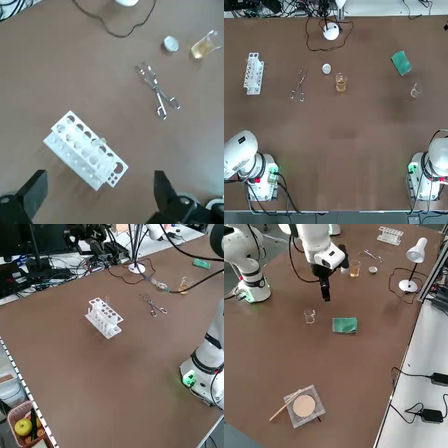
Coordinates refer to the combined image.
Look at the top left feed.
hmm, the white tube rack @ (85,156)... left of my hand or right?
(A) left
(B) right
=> (A)
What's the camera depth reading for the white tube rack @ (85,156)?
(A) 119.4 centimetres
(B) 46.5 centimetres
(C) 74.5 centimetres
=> (B)
